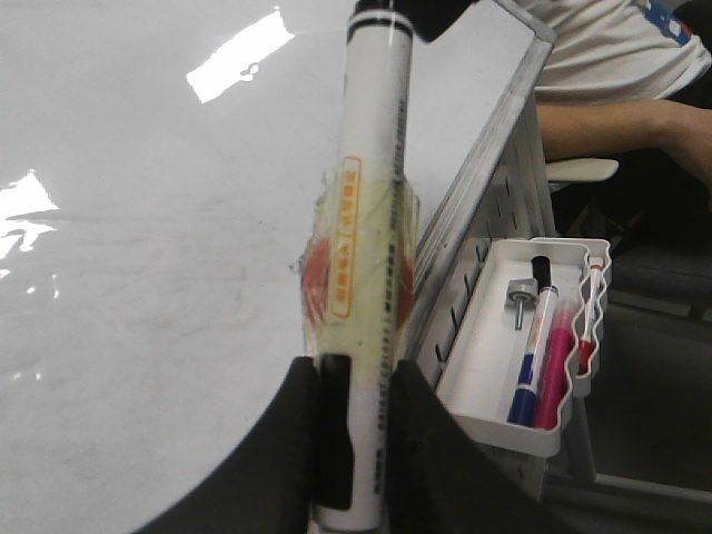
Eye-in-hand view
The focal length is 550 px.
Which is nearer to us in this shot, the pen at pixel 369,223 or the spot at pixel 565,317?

The pen at pixel 369,223 is nearer.

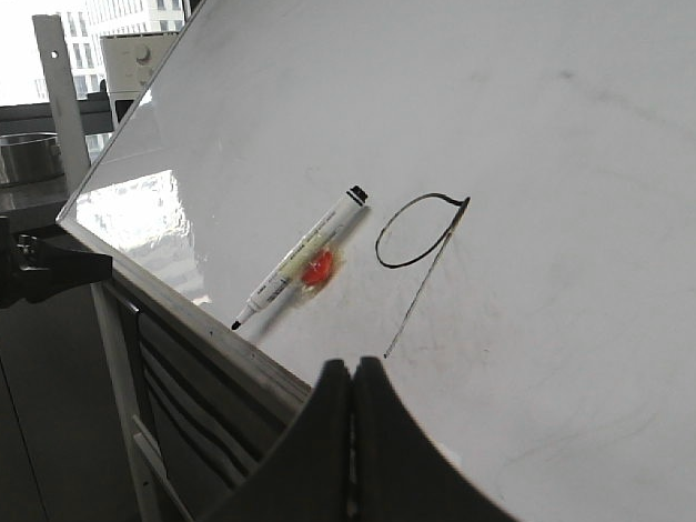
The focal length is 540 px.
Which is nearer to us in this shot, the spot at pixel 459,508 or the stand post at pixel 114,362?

The spot at pixel 459,508 is nearer.

